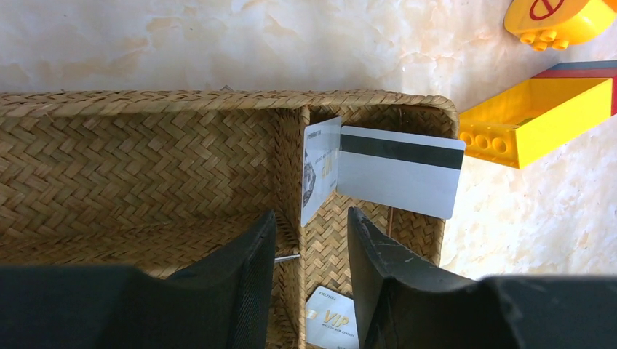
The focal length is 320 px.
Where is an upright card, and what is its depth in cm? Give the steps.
Pixel: (319, 171)
Opposite edges: (315, 213), (323, 121)
Size in the image = √((323 - 315)² + (213 - 121)²) = 92 px
Physical size ≈ 5.5 cm
Distance = focal length · physical size / size in the image = 320 · 5.5 / 92 = 19.1 cm
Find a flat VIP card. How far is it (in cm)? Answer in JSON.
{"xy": [331, 320], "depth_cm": 27.9}
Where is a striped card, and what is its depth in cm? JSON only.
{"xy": [401, 171], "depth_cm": 21.7}
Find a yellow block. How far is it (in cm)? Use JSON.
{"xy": [531, 120], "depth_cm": 21.7}
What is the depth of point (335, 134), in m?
0.22
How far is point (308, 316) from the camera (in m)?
0.27
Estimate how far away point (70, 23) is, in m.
0.17
